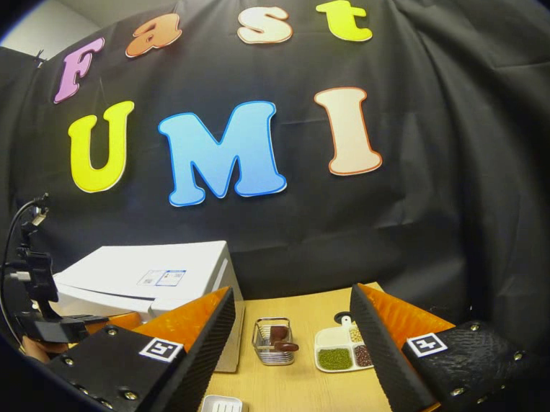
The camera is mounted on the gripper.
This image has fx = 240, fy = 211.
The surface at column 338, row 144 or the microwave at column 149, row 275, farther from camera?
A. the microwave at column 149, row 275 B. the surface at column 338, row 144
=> B
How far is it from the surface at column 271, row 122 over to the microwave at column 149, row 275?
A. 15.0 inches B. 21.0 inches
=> B
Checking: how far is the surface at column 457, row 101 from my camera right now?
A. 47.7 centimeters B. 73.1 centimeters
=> A
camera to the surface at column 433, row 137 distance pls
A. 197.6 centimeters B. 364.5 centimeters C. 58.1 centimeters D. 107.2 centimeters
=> C
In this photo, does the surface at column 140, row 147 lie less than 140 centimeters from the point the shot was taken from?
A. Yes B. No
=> A
